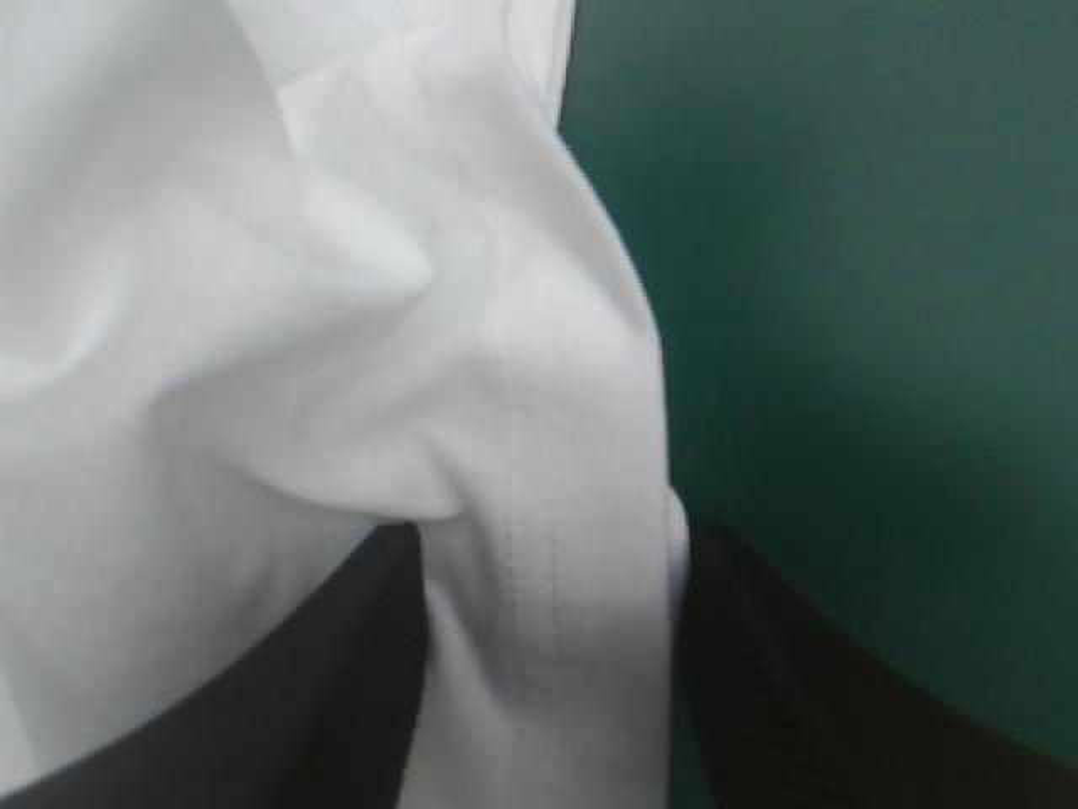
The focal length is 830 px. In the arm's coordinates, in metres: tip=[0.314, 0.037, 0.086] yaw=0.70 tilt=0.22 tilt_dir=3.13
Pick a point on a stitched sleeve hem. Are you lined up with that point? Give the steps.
Stitched sleeve hem: pixel (539, 506)
Going straight down, the gripper lands at: (546, 584)
Gap right in the picture ~ -0.001 m
Gap up in the picture ~ 0.013 m
Picture right, in the arm's axes = (cos(yaw), sin(yaw)) = (cos(0.70), sin(0.70)) = (0.765, 0.644)
Picture up, in the arm's axes = (-sin(yaw), cos(yaw)) = (-0.644, 0.765)
Move = gap right * picture right + gap up * picture up = -0.001 * (0.765, 0.644) + 0.013 * (-0.644, 0.765) = (-0.009, 0.009) m
Goal = tip + move = (0.314, 0.037) + (-0.009, 0.009) = (0.305, 0.046) m
Length of the move = sqrt((-0.009)**2 + 0.009**2) = 0.013 m
Lined up (within 0.02 m)? 0.013 < 0.02, so yes
